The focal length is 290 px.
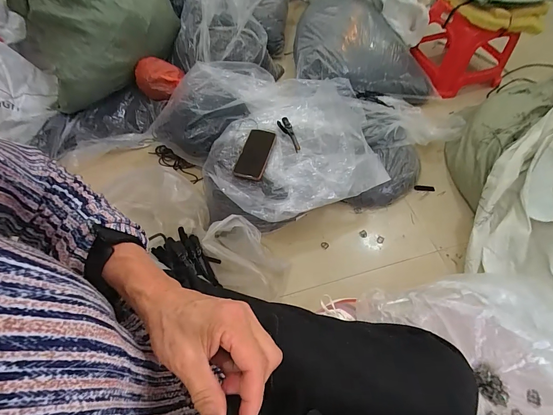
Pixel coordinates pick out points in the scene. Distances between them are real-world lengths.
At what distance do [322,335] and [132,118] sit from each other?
1004mm

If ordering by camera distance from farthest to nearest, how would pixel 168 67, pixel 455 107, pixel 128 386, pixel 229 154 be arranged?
pixel 455 107
pixel 168 67
pixel 229 154
pixel 128 386

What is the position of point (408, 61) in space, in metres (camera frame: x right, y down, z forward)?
(0.529, -0.585, 1.169)

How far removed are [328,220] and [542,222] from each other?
1.667 ft

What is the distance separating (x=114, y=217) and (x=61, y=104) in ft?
3.472

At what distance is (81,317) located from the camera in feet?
0.541

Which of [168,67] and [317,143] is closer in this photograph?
[317,143]

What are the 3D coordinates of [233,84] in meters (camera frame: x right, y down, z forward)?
(-0.138, -0.395, 0.934)

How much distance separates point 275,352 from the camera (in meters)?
0.222

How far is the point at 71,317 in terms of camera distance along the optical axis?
160 mm

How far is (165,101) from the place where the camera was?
1.021 m

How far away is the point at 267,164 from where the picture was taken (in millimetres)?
766

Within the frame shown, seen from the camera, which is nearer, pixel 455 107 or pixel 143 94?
pixel 143 94

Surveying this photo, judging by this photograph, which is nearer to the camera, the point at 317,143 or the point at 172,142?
the point at 317,143

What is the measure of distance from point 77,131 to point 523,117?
4.765 feet

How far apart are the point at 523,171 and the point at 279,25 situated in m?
1.111

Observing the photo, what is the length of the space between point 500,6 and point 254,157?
103.2 cm

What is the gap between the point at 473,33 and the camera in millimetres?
1086

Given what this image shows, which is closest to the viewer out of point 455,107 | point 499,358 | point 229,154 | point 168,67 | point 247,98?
point 499,358

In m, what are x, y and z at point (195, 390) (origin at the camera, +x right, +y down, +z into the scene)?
(-0.056, 0.126, 0.202)

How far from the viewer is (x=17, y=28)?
99.5cm

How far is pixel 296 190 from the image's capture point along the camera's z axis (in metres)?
0.731

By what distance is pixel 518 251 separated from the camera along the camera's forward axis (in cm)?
73.6
